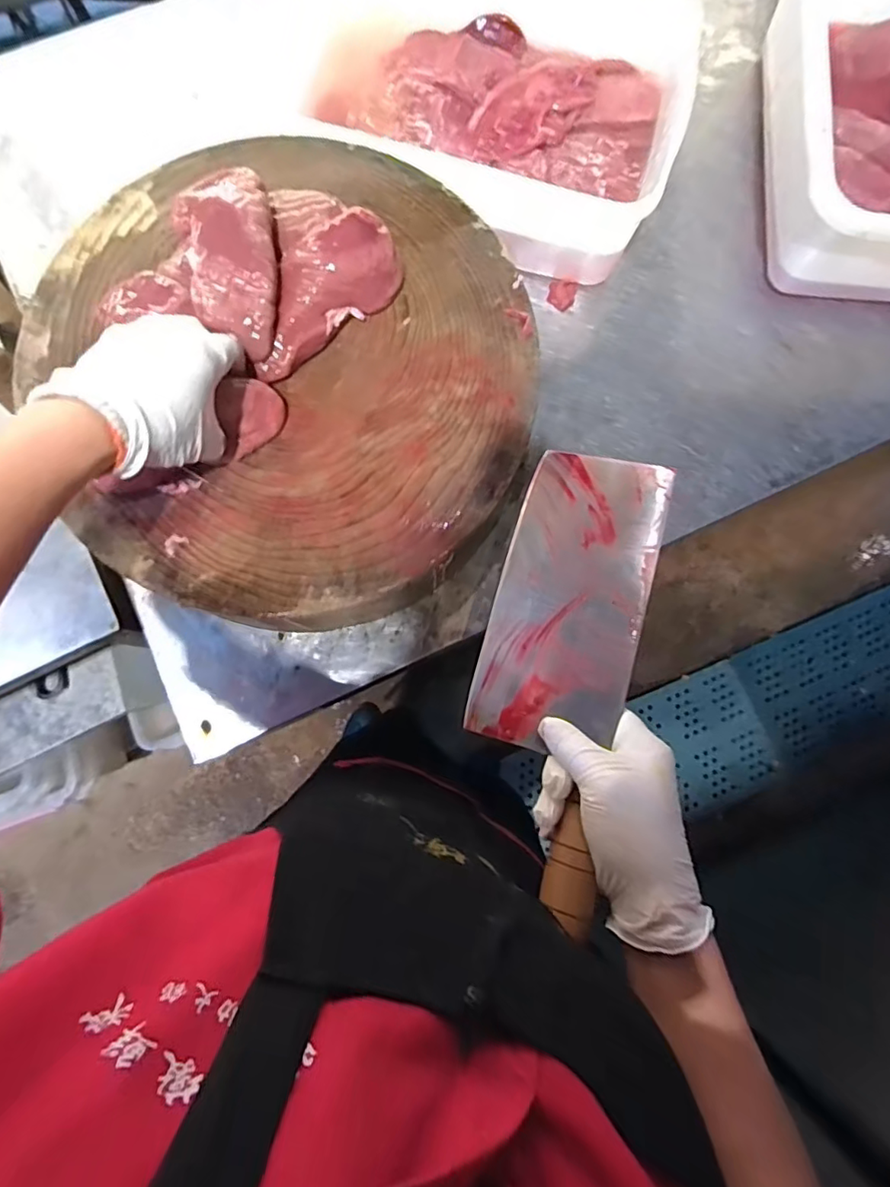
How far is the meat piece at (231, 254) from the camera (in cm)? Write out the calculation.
Endpoints: (213, 176), (255, 364)
Physical size ≈ 14.1 cm
Apparent size = √((255 − 213)² + (364 − 176)²) = 193 px
Focal length ≈ 560 px
Depth = focal length × physical size / apparent size = 560 × 14.1 / 193 = 40.9 cm
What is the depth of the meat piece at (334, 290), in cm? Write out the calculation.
Endpoints: (279, 190), (279, 382)
Physical size ≈ 14.8 cm
Apparent size = 382 − 190 = 192 px
Depth = focal length × physical size / apparent size = 560 × 14.8 / 192 = 43.2 cm
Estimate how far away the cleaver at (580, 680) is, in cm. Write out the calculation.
Endpoints: (643, 462), (558, 922)
Physical size ≈ 32.8 cm
Apparent size = √((643 − 558)² + (922 − 462)²) = 468 px
Depth = focal length × physical size / apparent size = 560 × 32.8 / 468 = 39.2 cm
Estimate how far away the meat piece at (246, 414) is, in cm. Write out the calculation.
Endpoints: (237, 376), (237, 461)
Physical size ≈ 6.3 cm
Apparent size = 461 − 376 = 85 px
Depth = focal length × physical size / apparent size = 560 × 6.3 / 85 = 41.5 cm
